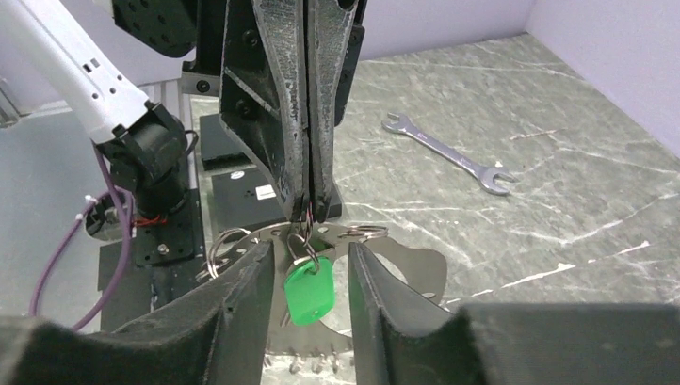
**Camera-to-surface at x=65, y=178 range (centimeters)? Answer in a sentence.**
The camera is separated from the surface at x=65, y=178 by 58.0 cm.

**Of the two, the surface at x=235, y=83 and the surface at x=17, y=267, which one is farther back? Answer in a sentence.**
Out of the surface at x=235, y=83 and the surface at x=17, y=267, the one further from the camera is the surface at x=17, y=267.

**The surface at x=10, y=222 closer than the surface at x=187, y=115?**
yes

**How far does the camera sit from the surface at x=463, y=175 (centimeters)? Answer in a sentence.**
The camera's distance to the surface at x=463, y=175 comes out to 59.8 cm.

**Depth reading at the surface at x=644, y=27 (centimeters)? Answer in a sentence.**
The distance between the lens and the surface at x=644, y=27 is 64.9 cm.

